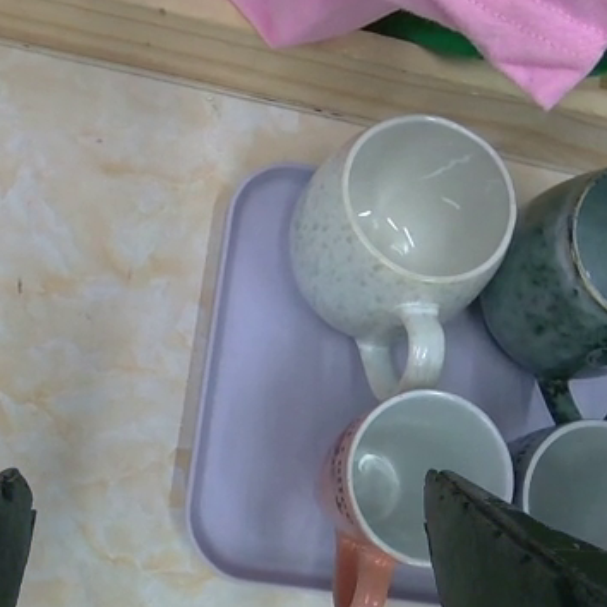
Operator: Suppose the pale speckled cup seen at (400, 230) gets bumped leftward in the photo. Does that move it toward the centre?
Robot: Yes
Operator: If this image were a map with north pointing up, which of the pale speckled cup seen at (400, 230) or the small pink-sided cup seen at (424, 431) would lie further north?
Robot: The pale speckled cup
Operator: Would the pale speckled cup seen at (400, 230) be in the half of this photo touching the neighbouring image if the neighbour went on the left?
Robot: No
